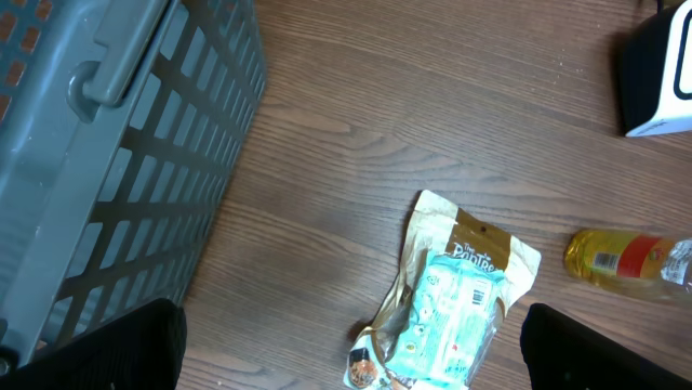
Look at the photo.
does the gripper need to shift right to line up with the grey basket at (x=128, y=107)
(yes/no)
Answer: No
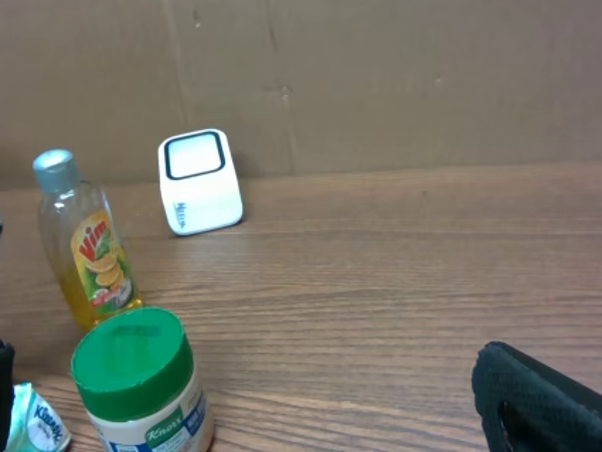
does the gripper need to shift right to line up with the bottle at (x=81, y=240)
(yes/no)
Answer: No
